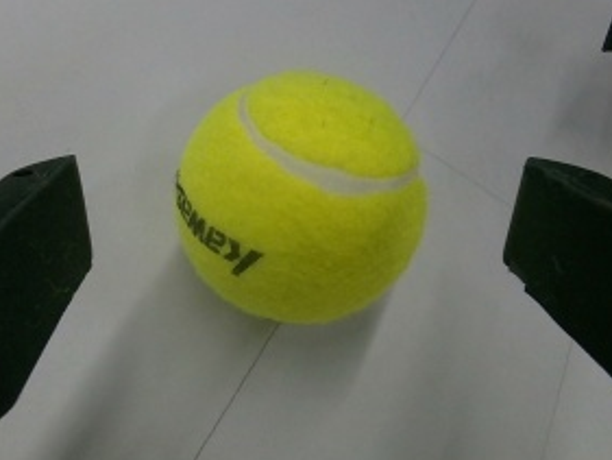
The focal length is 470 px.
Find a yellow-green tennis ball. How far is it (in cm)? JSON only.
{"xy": [301, 186], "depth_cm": 9.8}
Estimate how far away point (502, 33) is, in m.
0.233
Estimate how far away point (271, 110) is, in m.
0.105
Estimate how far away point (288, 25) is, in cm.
20.4
